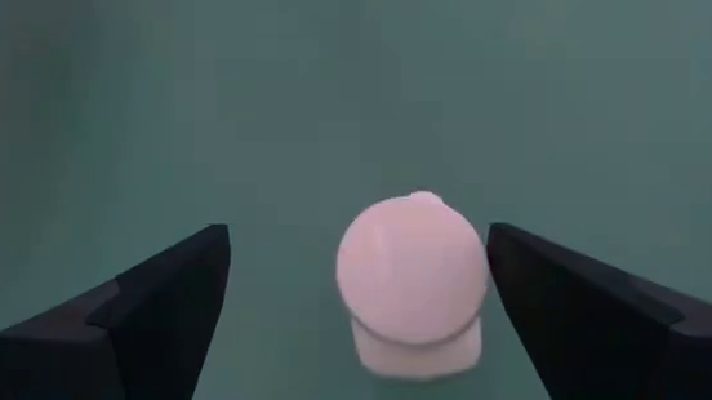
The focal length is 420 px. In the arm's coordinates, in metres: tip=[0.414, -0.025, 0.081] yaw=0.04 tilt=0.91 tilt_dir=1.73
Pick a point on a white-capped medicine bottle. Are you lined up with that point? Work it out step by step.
White-capped medicine bottle: pixel (412, 274)
Going straight down, the gripper lands at: (361, 247)
Gap right in the image ≈ 0.013 m
Gap up in the image ≈ -0.008 m
Image right, in the arm's axes = (cos(yaw), sin(yaw)) = (cos(0.04), sin(0.04)) = (0.999, 0.040)
Image up, in the arm's axes = (-sin(yaw), cos(yaw)) = (-0.040, 0.999)
Move = gap right × image right + gap up × image up = 0.013 × (0.999, 0.040) + (-0.008) × (-0.040, 0.999) = (0.013, -0.007) m
Target = tip + move = (0.414, -0.025) + (0.013, -0.007) = (0.427, -0.032) m
Length of the move = √(0.013² + (-0.007)²) = 0.015 m
Lined up (within 0.02 m)? 0.015 < 0.02, so yes
